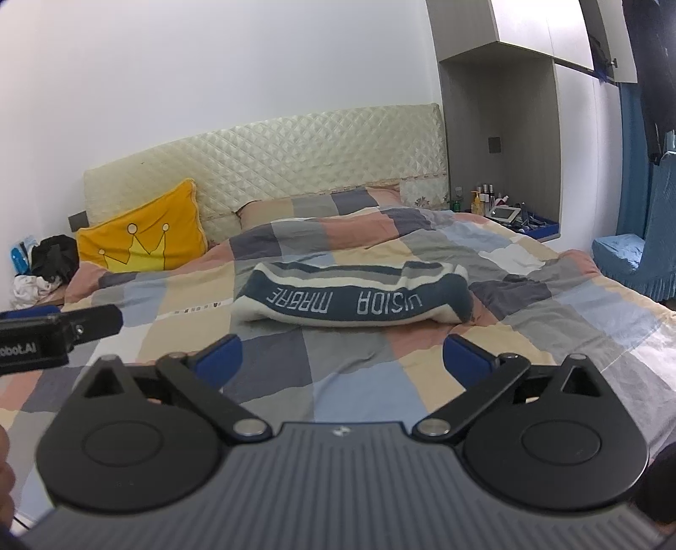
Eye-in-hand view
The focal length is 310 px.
1. Straight-line distance, the checked quilt at pixel (549, 313) to the spot at (320, 116)? (Unit: centimetres) Round it. Just the number.
118
2. Straight-line distance, the spot at (555, 488) to the spot at (437, 293)? (Unit: centimetres) Round it. Just the number.
57
3. Straight-line distance, the spot at (147, 51) to the spot at (504, 199)? (Unit: centimetres) Round it. Just the number.
198
4. Straight-line distance, the spot at (521, 103) to the spot at (605, 265)? (Unit: centimetres) Round it. Just the number.
89
